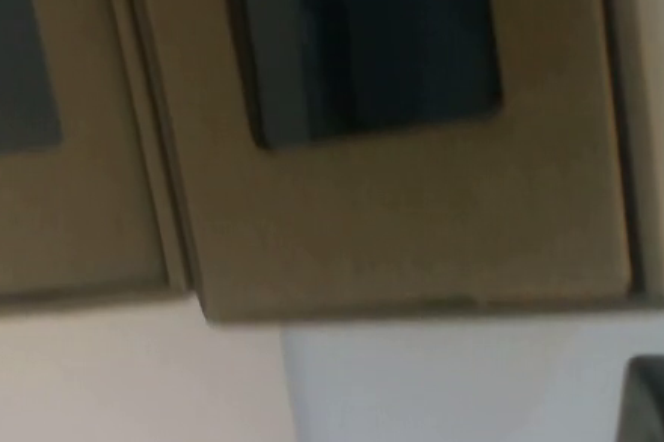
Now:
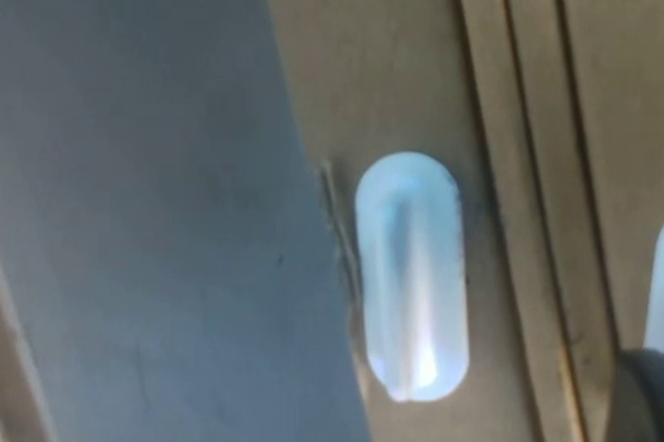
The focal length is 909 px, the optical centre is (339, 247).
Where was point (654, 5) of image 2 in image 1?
out of view
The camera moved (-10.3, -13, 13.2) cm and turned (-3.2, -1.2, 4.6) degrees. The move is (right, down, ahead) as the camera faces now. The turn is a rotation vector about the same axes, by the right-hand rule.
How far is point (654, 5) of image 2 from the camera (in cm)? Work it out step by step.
In image 1: out of view, so can't triangulate
Depth ≈ 12.3 cm
